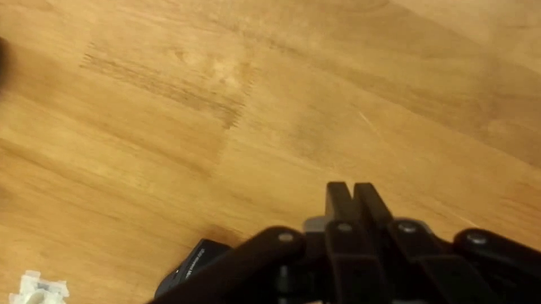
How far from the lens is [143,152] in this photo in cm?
35.5

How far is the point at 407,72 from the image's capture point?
36.6 cm

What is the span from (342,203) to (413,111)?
25.2 cm

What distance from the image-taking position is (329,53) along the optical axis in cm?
35.8

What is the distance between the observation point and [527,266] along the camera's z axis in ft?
0.349

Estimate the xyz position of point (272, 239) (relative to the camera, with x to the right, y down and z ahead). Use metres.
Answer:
(0.001, 0.025, 0.118)

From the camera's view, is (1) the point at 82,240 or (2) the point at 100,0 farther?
(1) the point at 82,240

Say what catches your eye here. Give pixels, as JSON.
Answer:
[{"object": "mouse", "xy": [197, 258]}]

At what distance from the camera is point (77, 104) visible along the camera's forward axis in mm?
346

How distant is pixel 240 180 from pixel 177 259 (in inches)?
3.56

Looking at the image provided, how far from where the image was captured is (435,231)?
386 millimetres

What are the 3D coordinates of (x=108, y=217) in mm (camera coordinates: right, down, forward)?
(-141, 57, 359)

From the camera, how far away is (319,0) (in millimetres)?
352

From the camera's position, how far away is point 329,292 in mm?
95

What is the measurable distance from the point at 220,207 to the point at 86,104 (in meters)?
0.141

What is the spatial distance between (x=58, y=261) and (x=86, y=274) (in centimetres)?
2.6
